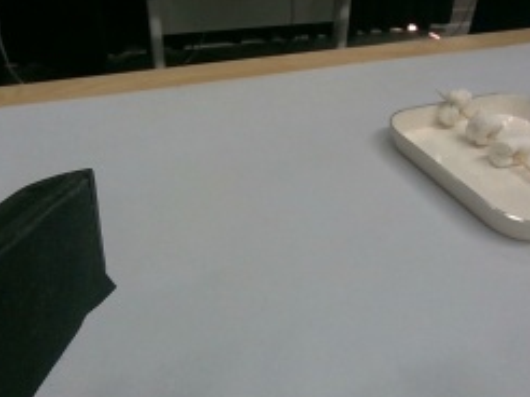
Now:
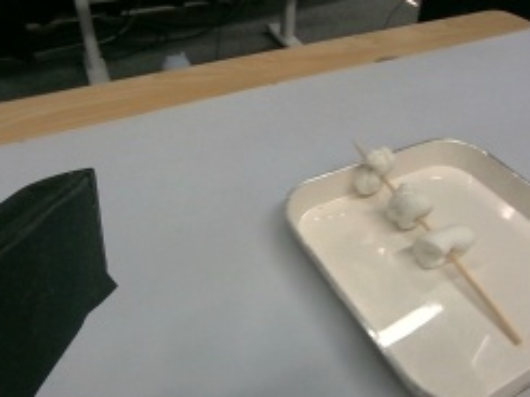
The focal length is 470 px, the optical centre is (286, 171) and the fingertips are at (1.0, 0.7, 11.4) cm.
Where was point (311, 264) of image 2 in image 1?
[410, 162]
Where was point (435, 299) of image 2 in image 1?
[508, 184]
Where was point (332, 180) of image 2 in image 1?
[422, 113]
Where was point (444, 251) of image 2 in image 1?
[512, 150]
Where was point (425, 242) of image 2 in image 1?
[497, 144]
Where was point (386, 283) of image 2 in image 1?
[470, 174]
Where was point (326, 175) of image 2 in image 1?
[416, 109]
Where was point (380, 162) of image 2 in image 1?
[460, 97]
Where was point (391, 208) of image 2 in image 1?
[468, 129]
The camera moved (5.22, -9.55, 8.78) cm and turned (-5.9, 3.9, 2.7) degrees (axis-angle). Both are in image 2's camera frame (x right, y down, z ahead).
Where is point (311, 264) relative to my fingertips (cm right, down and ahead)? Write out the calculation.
Match in image 1: (410, 162)
Lens distortion: small
Corrected for the turn = (410, 162) rotated by (5.9, -3.9, -2.7) degrees = (375, 109)
Disparity in y = 109 - 264 = -155 px
Pixels from centre = 109 - 171 = -62 px
Depth = (focal length · move down - pixels from centre · move ahead) / disparity = (470 · (-9.55) - (-62) · 8.78) / (-155) = (-4488.5 - (-544.36)) / (-155) = -3944.14 / (-155) = 25.4 cm
Right of the camera = (x - centre x) · depth / focal length = (311 - 286) · 25.4 / 470 = 1.4 cm
Down from the camera = (y - centre y) · depth / focal length = (264 - 171) · 25.4 / 470 = 5.0 cm
Offset = (right, down, depth) - fingertips = (1.4, 5.0, 25.4) - (1.0, 0.7, 11.4) = (0.4, 4.3, 14.0) cm
Would closing now pinch that exact spot? no
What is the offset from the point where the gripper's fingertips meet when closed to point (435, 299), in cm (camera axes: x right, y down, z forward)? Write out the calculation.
Match in image 1: (508, 184)
Lens distortion: small
Corrected for the turn = (508, 184) rotated by (5.9, -3.9, -2.7) degrees = (470, 126)
Disparity in y = 126 - 299 = -173 px
Pixels from centre = 126 - 171 = -45 px
Depth = (focal length · move down - pixels from centre · move ahead) / disparity = (470 · (-9.55) - (-45) · 8.78) / (-173) = (-4488.5 - (-395.1)) / (-173) = -4093.4 / (-173) = 23.7 cm
Right of the camera = (x - centre x) · depth / focal length = (435 - 286) · 23.7 / 470 = 7.5 cm
Down from the camera = (y - centre y) · depth / focal length = (299 - 171) · 23.7 / 470 = 6.5 cm
Offset = (right, down, depth) - fingertips = (7.5, 6.5, 23.7) - (1.0, 0.7, 11.4) = (6.5, 5.8, 12.3) cm
Would closing now pinch that exact spot? no
